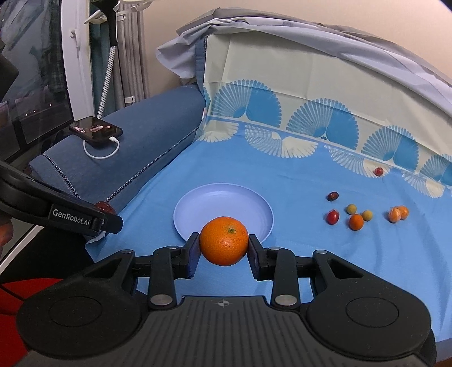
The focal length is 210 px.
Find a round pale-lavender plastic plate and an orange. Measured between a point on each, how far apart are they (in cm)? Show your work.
Round pale-lavender plastic plate: at (209, 201), depth ≈ 46.5 cm
Orange: at (223, 238), depth ≈ 12.7 cm
Difference across the image ≈ 3.3 cm
Depth difference = 46.5 - 12.7 = 33.8 cm
Total distance = √(difference across the image² + depth difference²) = √(3.3² + 33.8²) = 34.0 cm
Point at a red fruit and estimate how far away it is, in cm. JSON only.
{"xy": [333, 216], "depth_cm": 41.4}
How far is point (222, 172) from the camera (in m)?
0.577
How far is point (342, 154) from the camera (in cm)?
66.0
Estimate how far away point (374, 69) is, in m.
0.504
